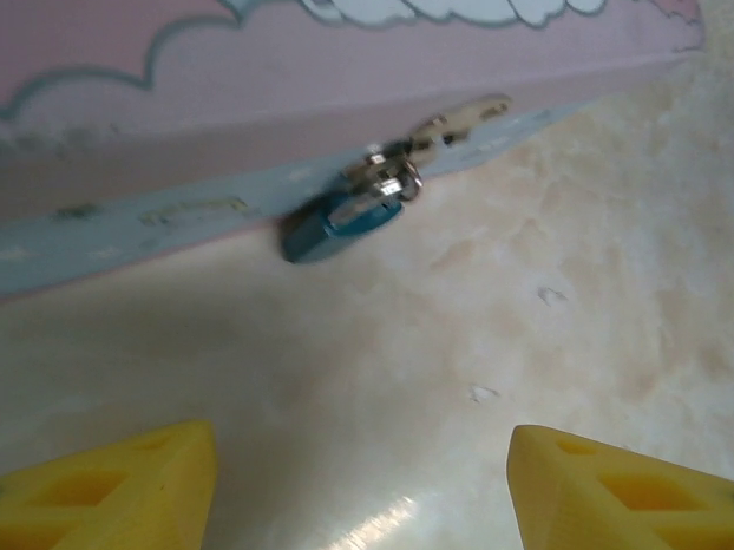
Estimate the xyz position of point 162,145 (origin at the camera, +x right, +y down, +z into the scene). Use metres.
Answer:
(-0.020, -0.012, 0.044)

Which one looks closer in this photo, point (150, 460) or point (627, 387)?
point (150, 460)

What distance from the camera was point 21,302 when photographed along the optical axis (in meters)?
0.10

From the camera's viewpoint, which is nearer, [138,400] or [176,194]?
[176,194]

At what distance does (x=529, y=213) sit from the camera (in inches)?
7.20

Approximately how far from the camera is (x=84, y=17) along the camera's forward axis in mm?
41

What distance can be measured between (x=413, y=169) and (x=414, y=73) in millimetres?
35

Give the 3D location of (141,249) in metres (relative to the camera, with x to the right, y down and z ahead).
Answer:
(-0.047, -0.005, 0.096)

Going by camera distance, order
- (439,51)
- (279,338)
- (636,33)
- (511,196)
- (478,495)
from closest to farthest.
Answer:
(439,51) < (636,33) < (279,338) < (478,495) < (511,196)

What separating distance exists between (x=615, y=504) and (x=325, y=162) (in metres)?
0.07

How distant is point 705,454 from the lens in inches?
8.28

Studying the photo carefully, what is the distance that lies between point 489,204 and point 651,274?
0.339 ft

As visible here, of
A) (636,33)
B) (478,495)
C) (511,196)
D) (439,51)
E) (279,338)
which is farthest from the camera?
(511,196)

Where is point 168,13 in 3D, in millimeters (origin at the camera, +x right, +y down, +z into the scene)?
(-20, -26, 45)

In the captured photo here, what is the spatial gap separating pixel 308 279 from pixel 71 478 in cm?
7.4

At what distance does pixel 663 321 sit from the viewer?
216mm

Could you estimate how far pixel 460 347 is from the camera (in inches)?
6.00

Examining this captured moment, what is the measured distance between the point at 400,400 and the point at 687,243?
0.640ft

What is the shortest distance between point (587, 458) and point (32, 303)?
11.2 cm

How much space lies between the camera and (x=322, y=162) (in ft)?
0.26

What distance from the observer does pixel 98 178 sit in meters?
0.05

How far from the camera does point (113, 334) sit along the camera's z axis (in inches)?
4.07

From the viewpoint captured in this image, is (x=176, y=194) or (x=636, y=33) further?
(x=636, y=33)
